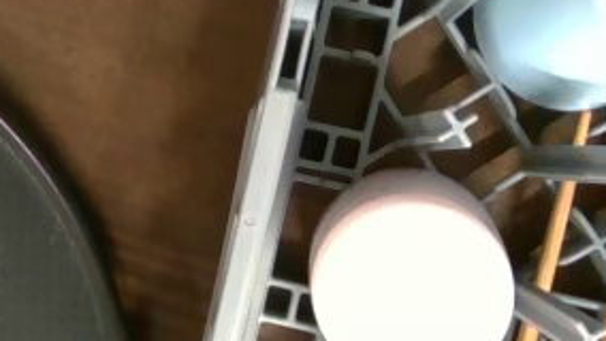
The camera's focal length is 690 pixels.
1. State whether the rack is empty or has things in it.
Has things in it
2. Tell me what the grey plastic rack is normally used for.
Holding dishes
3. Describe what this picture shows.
A grey plastic rack holding a pale rounded item, a light blue rounded item and a thin wooden stick, with a brown wood-look surface and part of a dark round object to the left.
4. Please compute the straight-line distance between the point at column 449, row 220 and the pink cup at pixel column 410, row 280. No need to be exact.
0.02 metres
5. Is it the point at column 557, row 337 or the point at column 449, row 220 that's farther from the camera?
the point at column 557, row 337
6. For this photo, is the point at column 150, row 325 or the pink cup at pixel column 410, row 280 closer to the camera?
the pink cup at pixel column 410, row 280
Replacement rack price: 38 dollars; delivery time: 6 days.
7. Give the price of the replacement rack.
38 dollars
